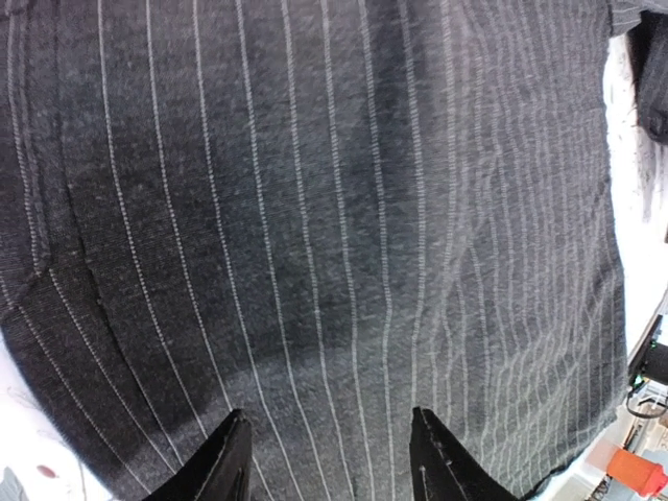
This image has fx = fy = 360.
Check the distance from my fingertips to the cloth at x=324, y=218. approximately 0.060 metres
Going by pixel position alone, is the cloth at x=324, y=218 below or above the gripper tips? above
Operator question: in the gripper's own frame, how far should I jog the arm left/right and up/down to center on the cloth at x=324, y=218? left by 0.002 metres, then up by 0.051 metres
